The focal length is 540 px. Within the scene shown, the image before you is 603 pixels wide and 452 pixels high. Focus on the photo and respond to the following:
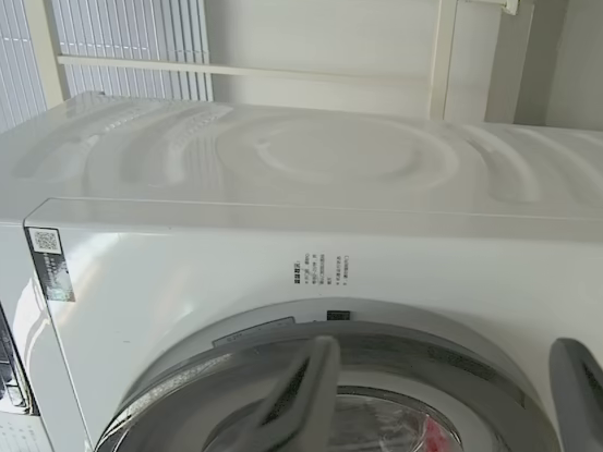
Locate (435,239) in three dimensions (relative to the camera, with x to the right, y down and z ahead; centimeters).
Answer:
(11.3, 0.9, 45.0)

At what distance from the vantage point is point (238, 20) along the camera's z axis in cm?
145.0

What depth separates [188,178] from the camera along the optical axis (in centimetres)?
56.6

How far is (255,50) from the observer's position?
147.4cm

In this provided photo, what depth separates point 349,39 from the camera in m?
1.43

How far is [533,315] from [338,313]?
7.35 inches

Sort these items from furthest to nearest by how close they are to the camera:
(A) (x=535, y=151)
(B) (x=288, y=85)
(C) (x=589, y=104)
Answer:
(B) (x=288, y=85) → (C) (x=589, y=104) → (A) (x=535, y=151)

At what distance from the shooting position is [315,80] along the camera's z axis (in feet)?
4.78

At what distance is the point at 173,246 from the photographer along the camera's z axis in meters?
0.47

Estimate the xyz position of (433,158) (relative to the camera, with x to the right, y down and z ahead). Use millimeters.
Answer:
(160, -85, 660)

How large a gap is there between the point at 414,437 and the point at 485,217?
0.32 m

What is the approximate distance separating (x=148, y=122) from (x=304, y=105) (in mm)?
791

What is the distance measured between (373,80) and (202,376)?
1149 millimetres

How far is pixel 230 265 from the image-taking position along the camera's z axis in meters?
0.47

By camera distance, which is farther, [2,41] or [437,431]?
[2,41]

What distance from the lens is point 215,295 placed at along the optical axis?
0.48 metres

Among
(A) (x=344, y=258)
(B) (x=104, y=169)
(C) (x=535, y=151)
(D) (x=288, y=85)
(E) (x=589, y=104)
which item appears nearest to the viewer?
(A) (x=344, y=258)

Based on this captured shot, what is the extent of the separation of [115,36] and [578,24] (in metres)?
1.07

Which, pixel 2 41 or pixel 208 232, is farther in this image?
pixel 2 41

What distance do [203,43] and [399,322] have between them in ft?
3.86

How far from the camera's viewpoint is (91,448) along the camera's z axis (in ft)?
1.85

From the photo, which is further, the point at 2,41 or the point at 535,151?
the point at 2,41

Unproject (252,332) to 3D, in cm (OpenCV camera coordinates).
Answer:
(-4.2, 9.1, 46.5)
